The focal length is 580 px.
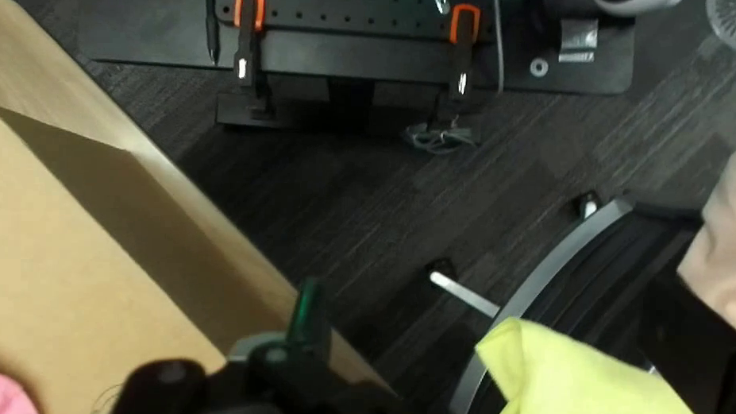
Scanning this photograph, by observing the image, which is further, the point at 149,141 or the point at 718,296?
the point at 149,141

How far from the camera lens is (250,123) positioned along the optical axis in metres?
1.362

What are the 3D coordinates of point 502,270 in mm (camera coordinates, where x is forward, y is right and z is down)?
(1443, 337, 159)

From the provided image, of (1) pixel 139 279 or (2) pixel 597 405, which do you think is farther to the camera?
(1) pixel 139 279

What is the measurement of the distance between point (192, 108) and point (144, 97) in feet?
0.384

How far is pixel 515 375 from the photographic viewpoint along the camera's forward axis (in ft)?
1.124

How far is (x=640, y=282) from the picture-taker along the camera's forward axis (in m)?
0.762

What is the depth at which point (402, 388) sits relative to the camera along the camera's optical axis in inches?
55.96

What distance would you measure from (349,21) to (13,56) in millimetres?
393

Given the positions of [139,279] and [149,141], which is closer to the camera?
[139,279]

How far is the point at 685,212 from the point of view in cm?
78.6

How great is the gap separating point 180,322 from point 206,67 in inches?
12.83

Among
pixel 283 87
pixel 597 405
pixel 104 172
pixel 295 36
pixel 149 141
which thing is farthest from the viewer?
pixel 283 87

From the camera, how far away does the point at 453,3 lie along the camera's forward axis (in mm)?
626

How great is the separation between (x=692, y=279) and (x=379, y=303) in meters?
1.116

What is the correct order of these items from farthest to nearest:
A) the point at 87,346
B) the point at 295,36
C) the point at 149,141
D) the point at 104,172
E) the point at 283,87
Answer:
the point at 283,87
the point at 149,141
the point at 295,36
the point at 104,172
the point at 87,346

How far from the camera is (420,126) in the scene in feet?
3.471

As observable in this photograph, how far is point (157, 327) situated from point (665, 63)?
4.863 ft

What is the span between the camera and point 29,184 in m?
0.409

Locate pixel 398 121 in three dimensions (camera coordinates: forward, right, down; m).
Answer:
(1.311, 0.068, -0.191)

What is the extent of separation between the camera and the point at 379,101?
4.198 ft

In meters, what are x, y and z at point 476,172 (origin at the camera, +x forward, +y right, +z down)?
(1.450, 0.272, -0.087)

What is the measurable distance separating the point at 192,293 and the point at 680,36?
4.877 ft
